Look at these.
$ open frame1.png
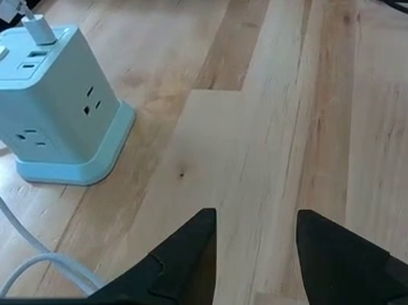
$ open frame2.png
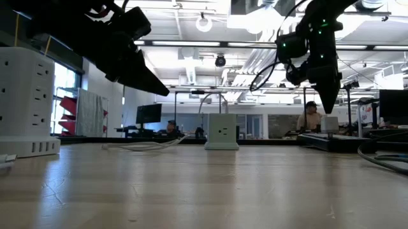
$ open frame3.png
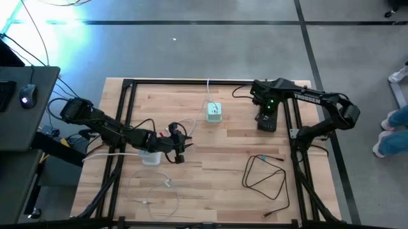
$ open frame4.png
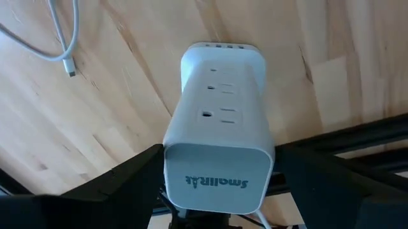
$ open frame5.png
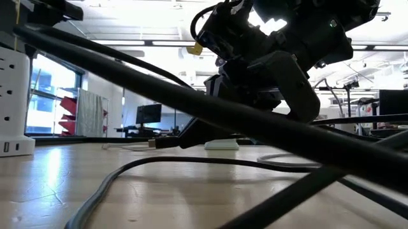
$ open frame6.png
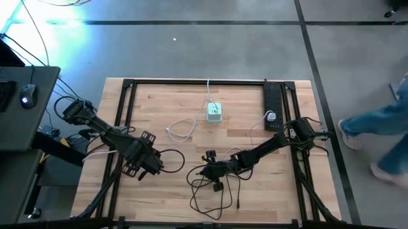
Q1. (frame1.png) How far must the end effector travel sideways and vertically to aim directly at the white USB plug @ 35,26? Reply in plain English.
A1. 5 in to the left and 2 in up in the gripper frame.

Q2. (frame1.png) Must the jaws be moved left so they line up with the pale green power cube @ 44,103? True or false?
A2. true

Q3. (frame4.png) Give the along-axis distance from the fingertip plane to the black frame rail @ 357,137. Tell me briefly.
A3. 6 in from the fingertips.

